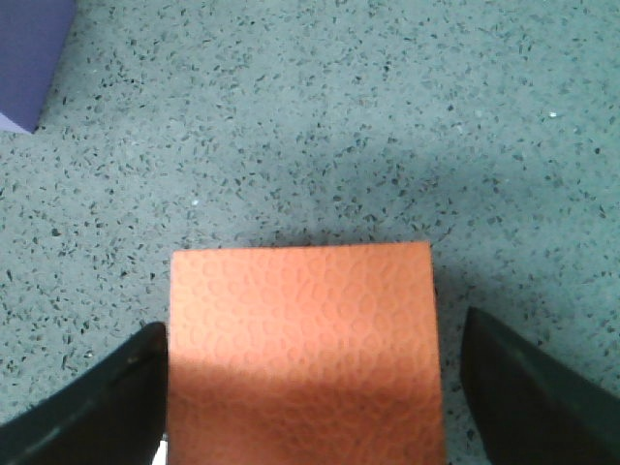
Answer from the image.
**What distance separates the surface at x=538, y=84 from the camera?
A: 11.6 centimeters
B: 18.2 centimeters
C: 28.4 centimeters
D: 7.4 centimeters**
B

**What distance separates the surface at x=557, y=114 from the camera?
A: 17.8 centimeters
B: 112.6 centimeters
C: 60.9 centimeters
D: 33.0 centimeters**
A

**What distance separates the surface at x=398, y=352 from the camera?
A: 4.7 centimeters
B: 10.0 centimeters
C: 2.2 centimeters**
B

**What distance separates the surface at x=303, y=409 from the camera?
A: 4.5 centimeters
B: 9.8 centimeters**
B

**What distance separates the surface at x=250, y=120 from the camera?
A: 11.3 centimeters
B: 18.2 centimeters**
B

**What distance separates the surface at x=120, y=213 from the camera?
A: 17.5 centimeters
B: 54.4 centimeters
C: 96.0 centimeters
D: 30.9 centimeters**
A

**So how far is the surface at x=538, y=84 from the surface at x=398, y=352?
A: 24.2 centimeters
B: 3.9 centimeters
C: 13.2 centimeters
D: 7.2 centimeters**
C

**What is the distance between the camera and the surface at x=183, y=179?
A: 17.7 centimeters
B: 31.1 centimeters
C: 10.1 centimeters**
A

